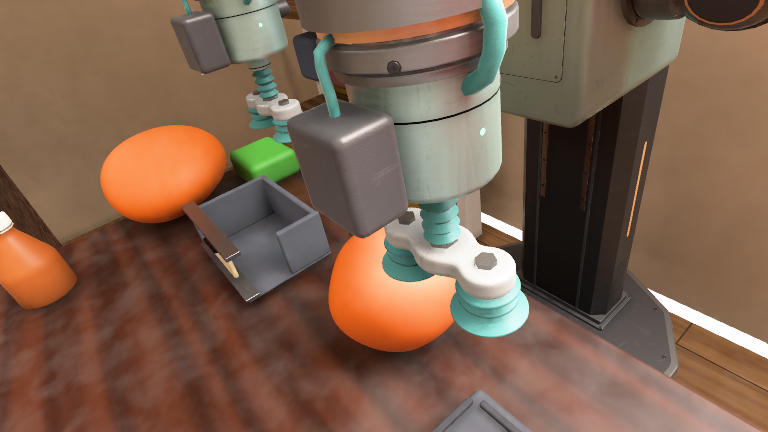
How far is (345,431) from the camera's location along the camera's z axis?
37.7 cm

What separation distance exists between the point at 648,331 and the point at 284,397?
865mm

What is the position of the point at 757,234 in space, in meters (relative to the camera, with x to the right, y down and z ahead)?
(0.899, 0.045, 1.042)

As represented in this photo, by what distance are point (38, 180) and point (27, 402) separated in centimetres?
206.0

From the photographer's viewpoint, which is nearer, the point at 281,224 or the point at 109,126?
the point at 281,224

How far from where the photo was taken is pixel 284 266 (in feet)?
1.848

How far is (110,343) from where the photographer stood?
1.684ft

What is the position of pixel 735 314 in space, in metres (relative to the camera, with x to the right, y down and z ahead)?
(0.957, 0.268, 1.179)

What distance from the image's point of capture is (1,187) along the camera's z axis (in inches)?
61.22

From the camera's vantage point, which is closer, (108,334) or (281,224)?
(108,334)

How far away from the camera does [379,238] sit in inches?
14.60

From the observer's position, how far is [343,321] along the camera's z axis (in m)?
0.370

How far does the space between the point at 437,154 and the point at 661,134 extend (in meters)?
1.206

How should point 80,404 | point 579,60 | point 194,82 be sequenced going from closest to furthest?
point 80,404, point 579,60, point 194,82

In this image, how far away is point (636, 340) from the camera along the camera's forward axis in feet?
3.072

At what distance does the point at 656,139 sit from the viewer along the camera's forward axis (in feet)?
3.679

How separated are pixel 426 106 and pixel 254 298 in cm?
44.4

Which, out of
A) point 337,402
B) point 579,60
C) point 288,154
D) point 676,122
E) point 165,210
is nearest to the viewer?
point 337,402

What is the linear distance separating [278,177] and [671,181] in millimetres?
1019

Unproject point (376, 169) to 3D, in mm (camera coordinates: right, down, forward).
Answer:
(-2, -14, 129)

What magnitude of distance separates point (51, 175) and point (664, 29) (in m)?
2.480

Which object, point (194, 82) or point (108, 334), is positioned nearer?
point (108, 334)

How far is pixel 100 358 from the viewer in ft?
1.628
